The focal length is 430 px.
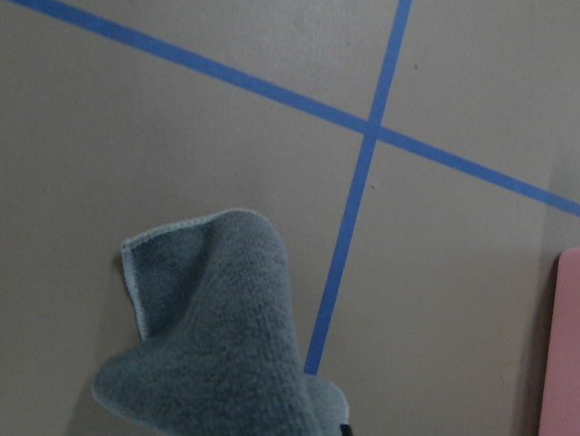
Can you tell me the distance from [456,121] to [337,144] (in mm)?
93

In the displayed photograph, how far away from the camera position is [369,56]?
0.262 m

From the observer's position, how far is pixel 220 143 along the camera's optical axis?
23.0 cm

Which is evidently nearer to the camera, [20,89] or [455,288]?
[20,89]

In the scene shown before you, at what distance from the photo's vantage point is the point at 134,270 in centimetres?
21.7

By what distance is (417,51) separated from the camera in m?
0.274

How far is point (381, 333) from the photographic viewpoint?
0.274 metres

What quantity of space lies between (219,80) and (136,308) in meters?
0.127

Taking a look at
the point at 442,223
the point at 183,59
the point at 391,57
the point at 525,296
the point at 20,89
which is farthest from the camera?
the point at 525,296

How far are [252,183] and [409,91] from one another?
0.399ft

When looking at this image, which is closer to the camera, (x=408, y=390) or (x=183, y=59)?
(x=183, y=59)

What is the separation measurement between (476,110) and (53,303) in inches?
11.12

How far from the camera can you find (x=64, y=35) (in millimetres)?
201

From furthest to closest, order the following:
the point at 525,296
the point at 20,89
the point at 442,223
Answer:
the point at 525,296 → the point at 442,223 → the point at 20,89

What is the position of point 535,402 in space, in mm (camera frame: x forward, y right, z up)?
(328, 190, -142)

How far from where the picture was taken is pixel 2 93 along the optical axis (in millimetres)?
193

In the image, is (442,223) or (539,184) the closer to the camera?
(442,223)

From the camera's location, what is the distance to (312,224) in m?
0.252

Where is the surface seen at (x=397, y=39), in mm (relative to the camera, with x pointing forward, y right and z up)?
(269, 68, 113)

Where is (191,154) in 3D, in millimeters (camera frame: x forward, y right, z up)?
(224, -52, 33)

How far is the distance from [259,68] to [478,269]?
0.202 m

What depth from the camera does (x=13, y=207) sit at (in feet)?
0.645

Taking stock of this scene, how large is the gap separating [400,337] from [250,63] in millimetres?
194
